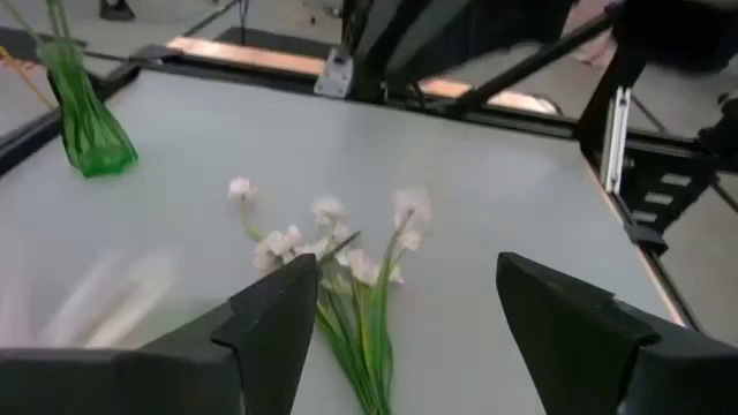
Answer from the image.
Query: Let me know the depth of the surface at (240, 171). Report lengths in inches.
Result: Estimated at 17.5 in.
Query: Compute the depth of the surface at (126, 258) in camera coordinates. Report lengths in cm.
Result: It's about 33.8 cm away.
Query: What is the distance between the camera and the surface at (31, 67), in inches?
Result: About 88.1 in from the camera.
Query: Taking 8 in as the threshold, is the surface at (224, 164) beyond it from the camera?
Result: yes
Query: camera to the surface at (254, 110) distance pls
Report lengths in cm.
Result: That's 54.5 cm.
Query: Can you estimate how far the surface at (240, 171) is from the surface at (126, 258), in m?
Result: 0.156 m or so.
